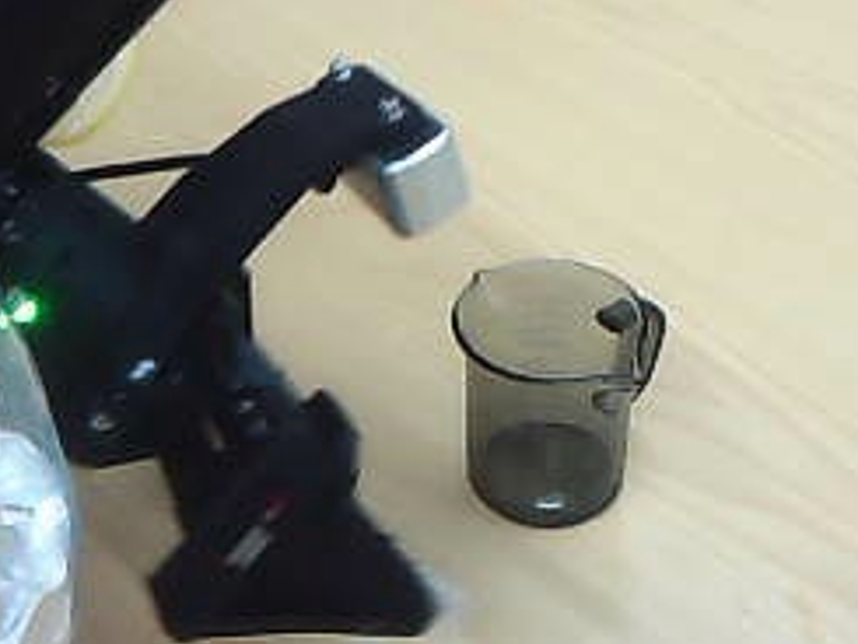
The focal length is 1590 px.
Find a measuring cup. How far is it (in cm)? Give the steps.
Position in the image: (558, 341)
Edges: (558, 260), (558, 523)
Span in the image = 523 - 260 = 263 px
Real span ≈ 8.3 cm
Distance from the camera = focal length * real span / span in the image = 1590 * 8.3 / 263 = 50.2 cm
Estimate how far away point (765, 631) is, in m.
0.45
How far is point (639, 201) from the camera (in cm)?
62.7
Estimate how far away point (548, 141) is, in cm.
66.3
